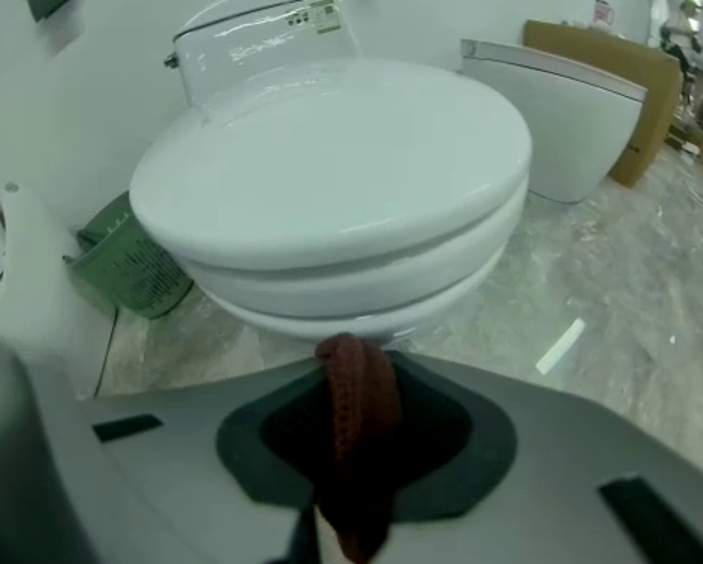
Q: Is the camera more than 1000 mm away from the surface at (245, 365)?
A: No
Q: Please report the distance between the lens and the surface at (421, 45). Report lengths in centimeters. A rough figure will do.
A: About 57 cm
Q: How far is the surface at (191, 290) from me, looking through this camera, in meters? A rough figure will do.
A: About 0.67 m
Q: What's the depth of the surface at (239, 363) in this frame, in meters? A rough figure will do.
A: About 0.52 m
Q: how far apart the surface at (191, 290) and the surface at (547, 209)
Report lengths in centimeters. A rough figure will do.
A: About 124 cm
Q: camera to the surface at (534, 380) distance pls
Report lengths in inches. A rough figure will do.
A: About 15 in
